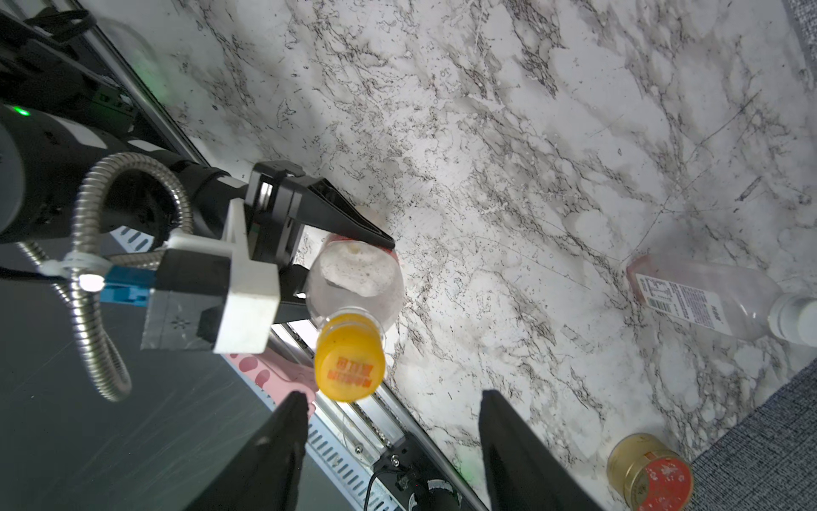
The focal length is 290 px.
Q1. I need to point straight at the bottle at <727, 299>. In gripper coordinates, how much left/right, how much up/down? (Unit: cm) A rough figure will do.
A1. Go 32 centimeters right and 8 centimeters down.

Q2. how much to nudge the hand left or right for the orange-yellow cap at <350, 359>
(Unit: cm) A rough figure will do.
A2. 2 centimeters left, approximately.

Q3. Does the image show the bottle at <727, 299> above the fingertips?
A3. Yes.

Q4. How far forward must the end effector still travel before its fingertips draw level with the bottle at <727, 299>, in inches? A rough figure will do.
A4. 7 inches ahead.

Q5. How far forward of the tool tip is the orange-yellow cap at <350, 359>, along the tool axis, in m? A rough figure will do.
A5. Still 0.02 meters.

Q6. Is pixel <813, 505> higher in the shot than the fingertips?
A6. No.

